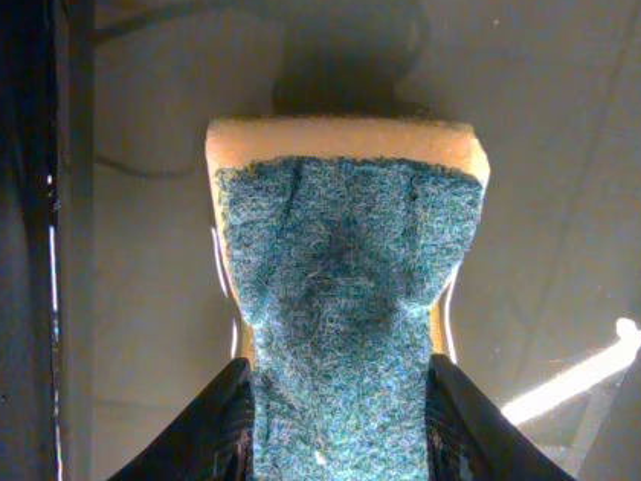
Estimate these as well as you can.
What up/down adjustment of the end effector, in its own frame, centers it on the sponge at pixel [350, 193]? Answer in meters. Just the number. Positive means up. 0.035
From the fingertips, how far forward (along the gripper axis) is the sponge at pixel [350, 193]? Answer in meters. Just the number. 0.011
